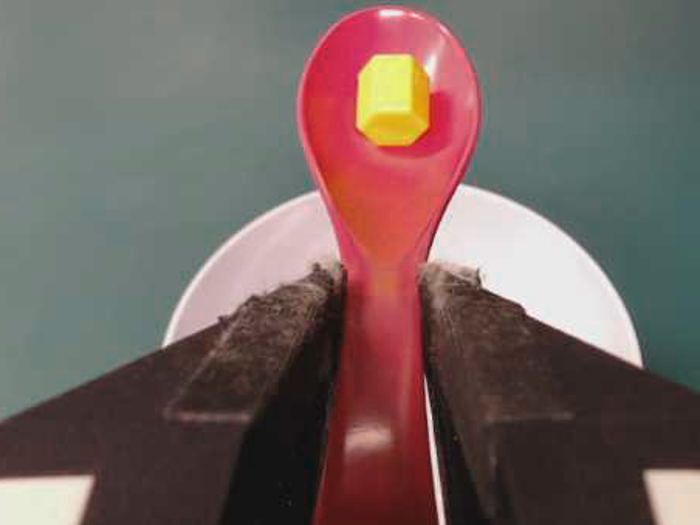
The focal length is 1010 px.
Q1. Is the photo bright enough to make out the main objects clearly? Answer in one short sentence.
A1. Yes, the lighting is bright enough to make out the main objects clearly.

Q2. distance from the bowl at (528, 262) to pixel (70, 200)? (in metres) Leave out the unit.
A2. 0.213

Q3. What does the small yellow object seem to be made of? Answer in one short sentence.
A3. It seems to be made of plastic.

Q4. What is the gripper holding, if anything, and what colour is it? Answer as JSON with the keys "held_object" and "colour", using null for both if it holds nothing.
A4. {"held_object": "spoon", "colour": "red-pink"}

Q5. Give me the depth of pixel (70, 200). (in metres) Leave out the unit.
A5. 0.457

